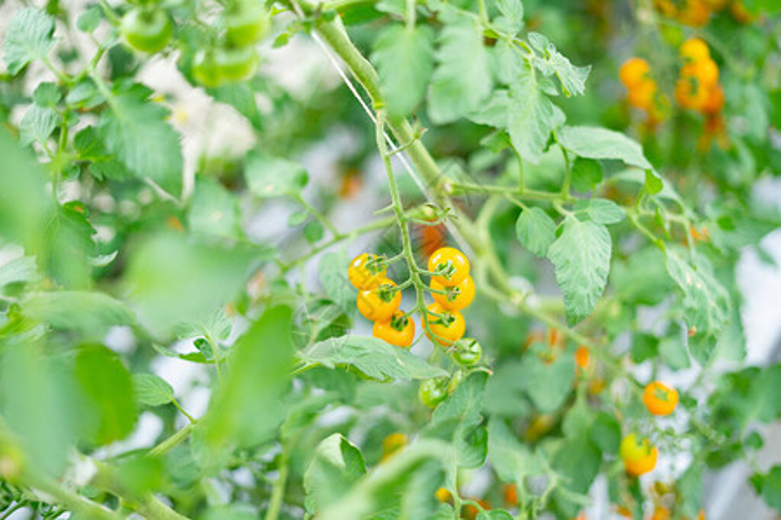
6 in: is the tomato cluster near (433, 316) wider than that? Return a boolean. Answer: false
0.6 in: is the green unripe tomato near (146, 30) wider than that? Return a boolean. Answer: true
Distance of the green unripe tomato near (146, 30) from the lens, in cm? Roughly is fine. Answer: 59
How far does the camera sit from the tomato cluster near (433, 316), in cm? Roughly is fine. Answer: 75
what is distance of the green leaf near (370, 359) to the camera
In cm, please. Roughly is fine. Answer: 70
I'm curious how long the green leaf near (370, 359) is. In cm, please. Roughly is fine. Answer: 9
